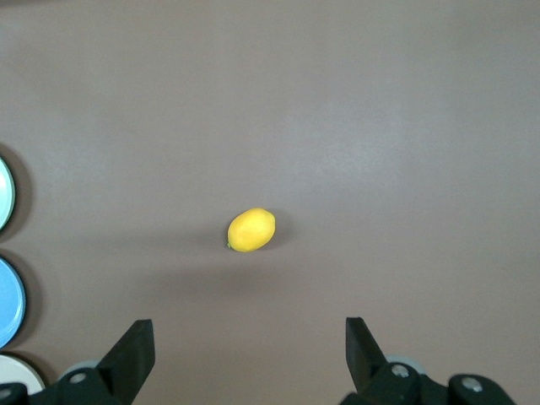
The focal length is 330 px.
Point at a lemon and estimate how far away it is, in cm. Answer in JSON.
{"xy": [251, 229], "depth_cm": 52.8}
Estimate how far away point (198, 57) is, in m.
0.565
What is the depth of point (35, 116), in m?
0.588
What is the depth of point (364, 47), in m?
0.547
